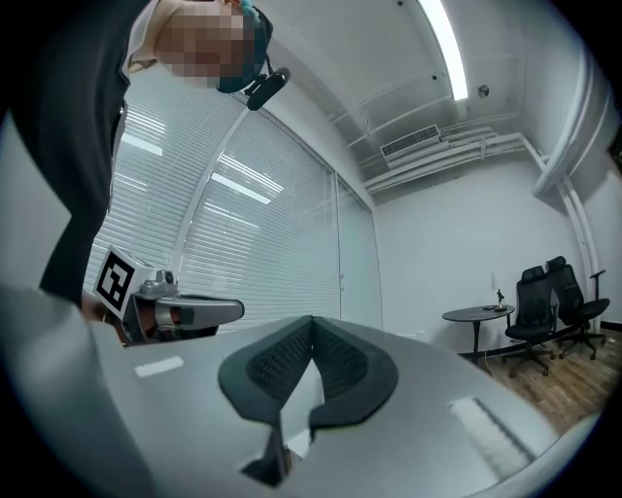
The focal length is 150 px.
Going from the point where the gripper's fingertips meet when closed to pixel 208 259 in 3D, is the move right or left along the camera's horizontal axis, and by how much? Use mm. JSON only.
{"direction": "left", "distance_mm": 449}

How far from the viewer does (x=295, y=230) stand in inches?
38.80

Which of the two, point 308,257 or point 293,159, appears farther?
point 293,159

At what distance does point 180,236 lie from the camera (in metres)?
0.451

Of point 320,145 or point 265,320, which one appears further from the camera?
point 320,145

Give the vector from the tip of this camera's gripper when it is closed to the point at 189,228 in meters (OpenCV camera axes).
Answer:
(-0.500, -0.113, 0.378)

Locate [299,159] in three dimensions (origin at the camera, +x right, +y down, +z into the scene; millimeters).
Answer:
(-131, -750, 1201)

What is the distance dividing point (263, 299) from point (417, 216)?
2.484m

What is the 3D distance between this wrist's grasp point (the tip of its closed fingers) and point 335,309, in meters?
1.123

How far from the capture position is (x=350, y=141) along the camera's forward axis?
7.558 ft

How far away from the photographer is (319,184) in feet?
4.408

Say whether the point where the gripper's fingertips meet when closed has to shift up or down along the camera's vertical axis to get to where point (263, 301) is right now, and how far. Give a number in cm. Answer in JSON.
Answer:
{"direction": "down", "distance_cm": 24.5}

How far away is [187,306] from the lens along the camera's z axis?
0.113 metres

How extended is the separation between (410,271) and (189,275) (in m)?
2.437

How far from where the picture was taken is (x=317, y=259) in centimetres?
107.8

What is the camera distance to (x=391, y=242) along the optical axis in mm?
2272

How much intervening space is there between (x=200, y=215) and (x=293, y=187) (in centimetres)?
67.9

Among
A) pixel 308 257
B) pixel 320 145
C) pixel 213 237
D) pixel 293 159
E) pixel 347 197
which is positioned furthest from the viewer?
pixel 347 197

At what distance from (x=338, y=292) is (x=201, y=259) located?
3.294 ft

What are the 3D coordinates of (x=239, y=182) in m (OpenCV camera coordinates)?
(-0.416, -0.337, 0.729)

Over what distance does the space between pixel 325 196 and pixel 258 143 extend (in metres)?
0.741

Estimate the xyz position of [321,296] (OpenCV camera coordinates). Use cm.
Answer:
(4.9, 38.5, 102.2)

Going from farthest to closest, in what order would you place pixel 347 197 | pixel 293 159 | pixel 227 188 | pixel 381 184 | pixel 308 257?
1. pixel 381 184
2. pixel 347 197
3. pixel 293 159
4. pixel 308 257
5. pixel 227 188

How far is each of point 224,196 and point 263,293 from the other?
0.531m

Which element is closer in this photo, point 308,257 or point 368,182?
point 308,257

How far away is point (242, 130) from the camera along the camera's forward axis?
788 mm

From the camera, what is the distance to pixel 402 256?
81.90 inches
